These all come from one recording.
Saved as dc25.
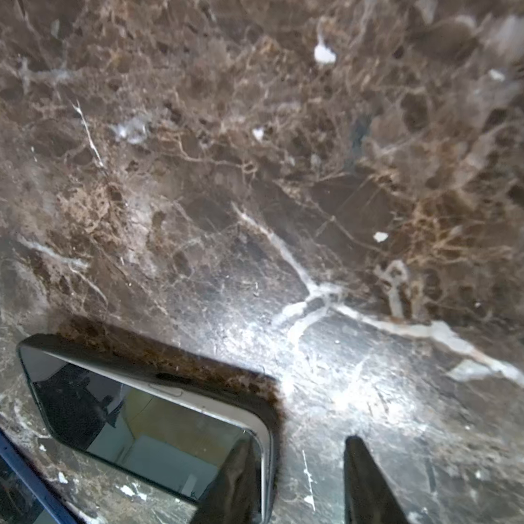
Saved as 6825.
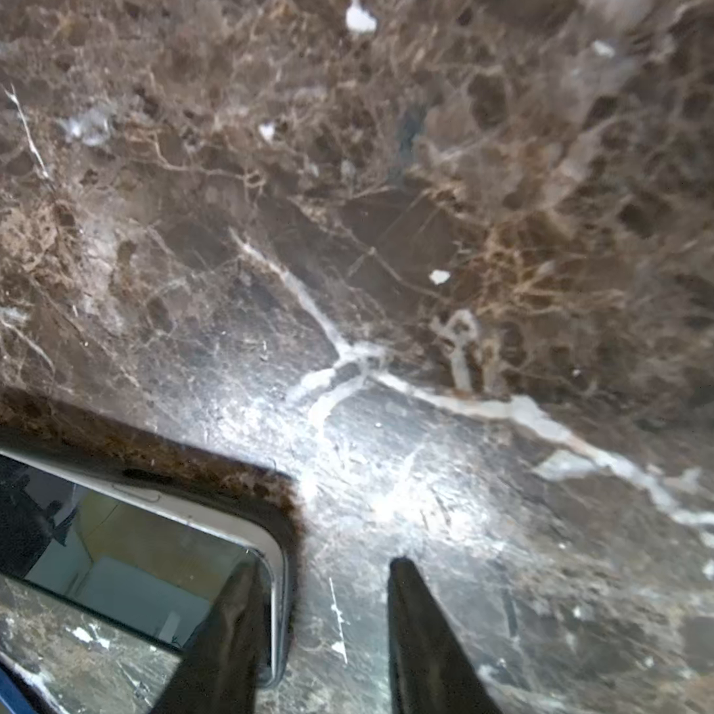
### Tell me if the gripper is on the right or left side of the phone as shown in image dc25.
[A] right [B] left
A

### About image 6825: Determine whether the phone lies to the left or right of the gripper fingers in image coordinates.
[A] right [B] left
B

